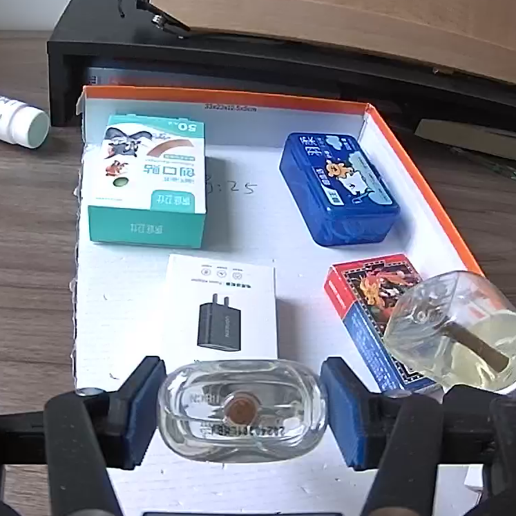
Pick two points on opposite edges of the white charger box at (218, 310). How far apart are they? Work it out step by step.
Actual span ≈ 5.7 cm
Opposite edges: (163, 312), (275, 309)
Span in the image = √((275 − 163)² + (312 − 309)²) = 112 px
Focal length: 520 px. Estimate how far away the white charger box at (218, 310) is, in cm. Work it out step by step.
Depth = focal length × actual span / span in the image = 520 × 5.7 / 112 = 26.5 cm
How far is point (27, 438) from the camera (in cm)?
8.9
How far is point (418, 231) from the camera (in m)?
0.34
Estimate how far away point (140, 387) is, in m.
0.12
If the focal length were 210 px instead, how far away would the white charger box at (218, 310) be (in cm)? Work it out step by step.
Depth = focal length × actual span / span in the image = 210 × 5.7 / 112 = 10.7 cm
